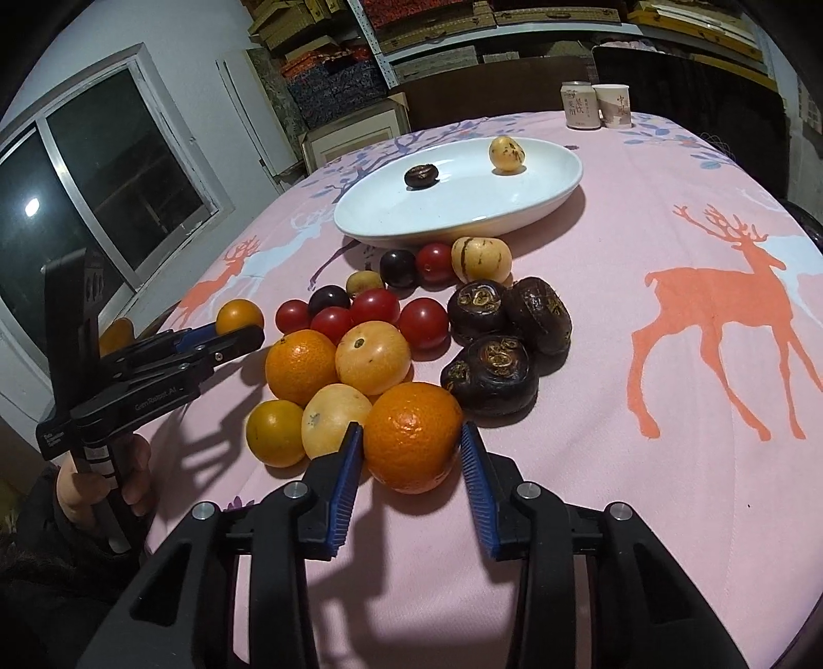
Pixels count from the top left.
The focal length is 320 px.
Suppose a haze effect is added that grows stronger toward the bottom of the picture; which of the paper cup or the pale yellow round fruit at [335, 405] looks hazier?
the pale yellow round fruit

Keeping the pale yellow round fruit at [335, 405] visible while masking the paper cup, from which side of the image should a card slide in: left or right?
right

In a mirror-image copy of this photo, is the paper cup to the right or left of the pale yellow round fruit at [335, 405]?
left

